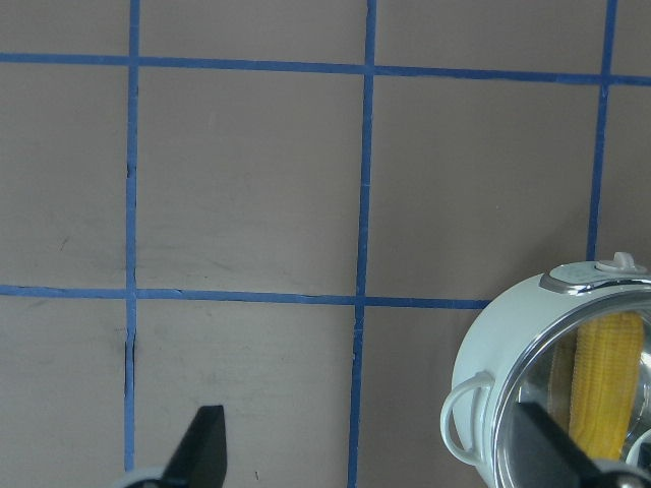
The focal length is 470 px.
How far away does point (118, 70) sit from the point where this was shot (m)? 0.478 metres
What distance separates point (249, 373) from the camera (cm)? 50.0 centimetres
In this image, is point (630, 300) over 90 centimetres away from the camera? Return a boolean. false
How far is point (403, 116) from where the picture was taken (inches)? 19.0 inches
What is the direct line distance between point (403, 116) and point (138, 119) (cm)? 27.1 centimetres
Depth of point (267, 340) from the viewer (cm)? 49.8 centimetres
